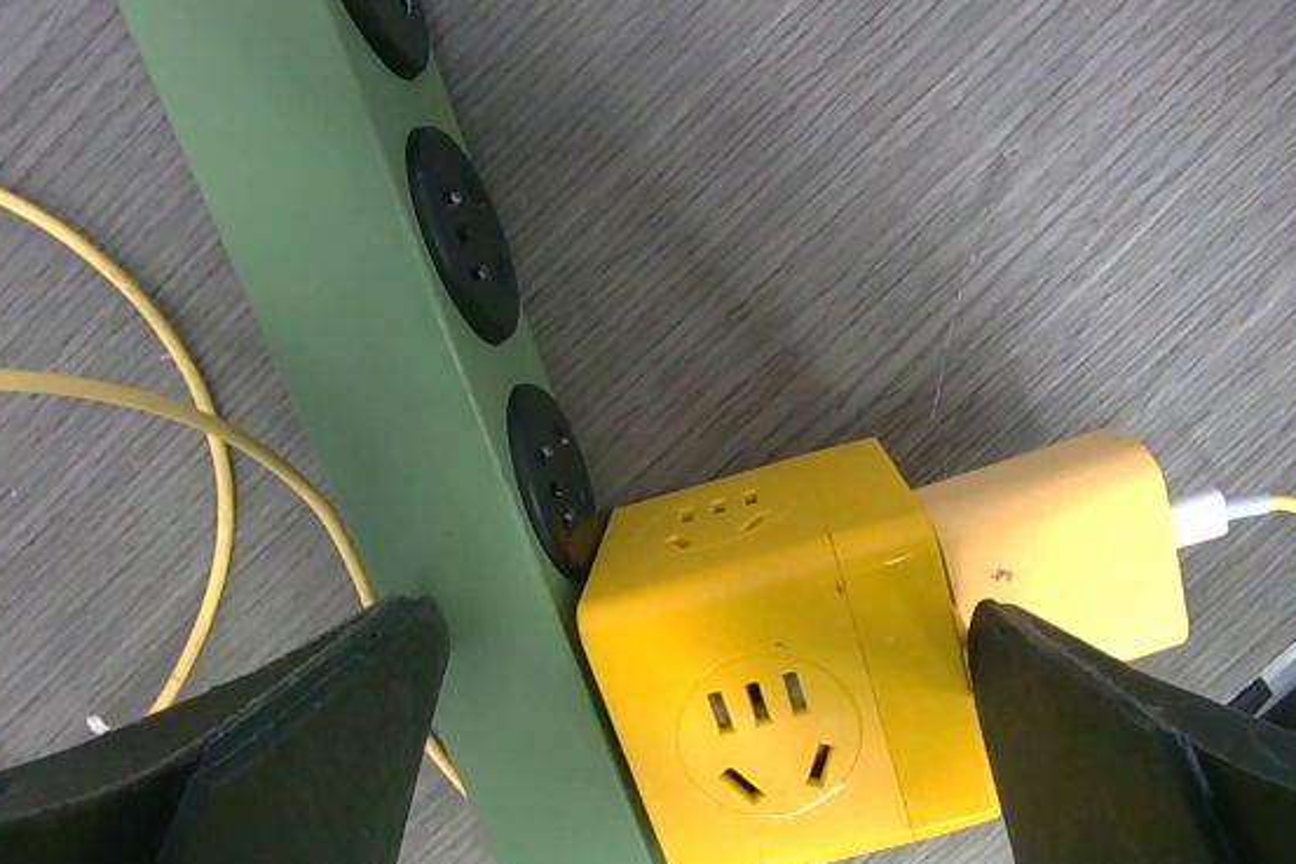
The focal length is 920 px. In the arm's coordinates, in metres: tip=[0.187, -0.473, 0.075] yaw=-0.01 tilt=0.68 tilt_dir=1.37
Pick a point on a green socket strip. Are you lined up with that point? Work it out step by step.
Green socket strip: pixel (287, 50)
Spot straight below the gripper: (703, 623)
Gap right in the image ≈ -0.059 m
Gap up in the image ≈ 0.087 m
Image right, in the arm's axes = (cos(yaw), sin(yaw)) = (cos(-0.01), sin(-0.01)) = (1.000, -0.010)
Image up, in the arm's axes = (-sin(yaw), cos(yaw)) = (0.010, 1.000)
Move = gap right × image right + gap up × image up = -0.059 × (1.000, -0.010) + 0.087 × (0.010, 1.000) = (-0.058, 0.088) m
New position = tip + move = (0.187, -0.473) + (-0.058, 0.088) = (0.129, -0.385) m
Distance to move = √((-0.058)² + 0.088²) = 0.105 m
Lined up (within 0.02 m)? 0.105 ≥ 0.02, so no
